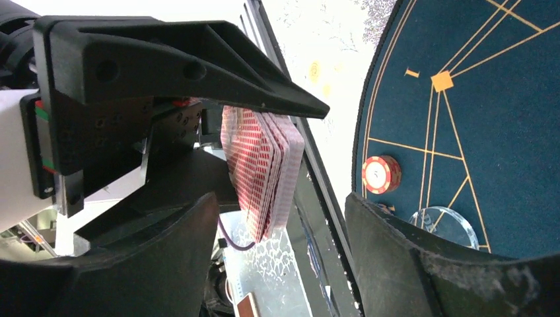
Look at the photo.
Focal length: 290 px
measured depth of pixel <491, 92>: 0.217 meters
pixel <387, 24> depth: 0.298 meters
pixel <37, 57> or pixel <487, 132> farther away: pixel <487, 132>
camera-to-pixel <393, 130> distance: 0.300 meters
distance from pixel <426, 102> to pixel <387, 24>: 0.098 meters
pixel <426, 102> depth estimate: 0.265 meters
